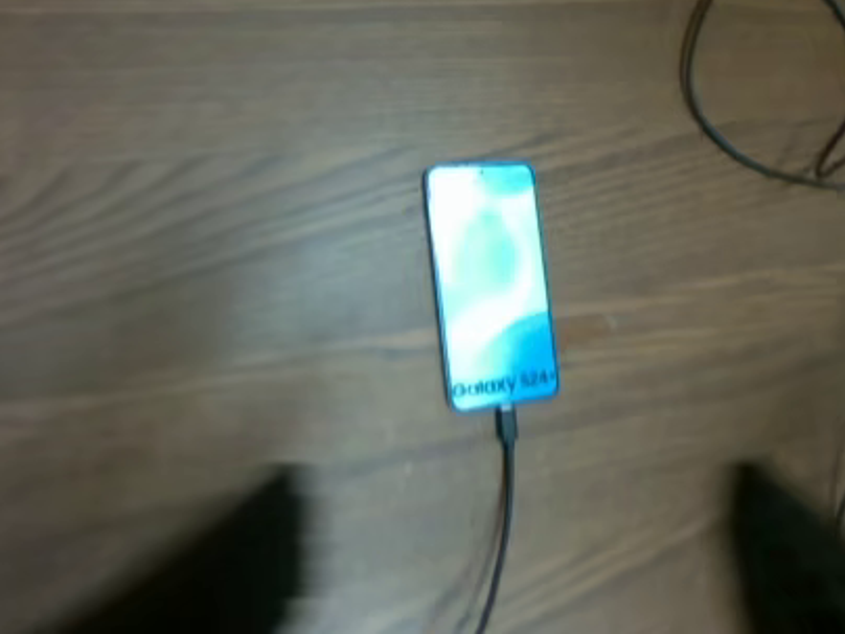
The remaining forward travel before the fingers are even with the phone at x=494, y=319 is 0.31 m.
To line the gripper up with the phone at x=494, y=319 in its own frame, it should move 0.01 m left and 0.16 m down.
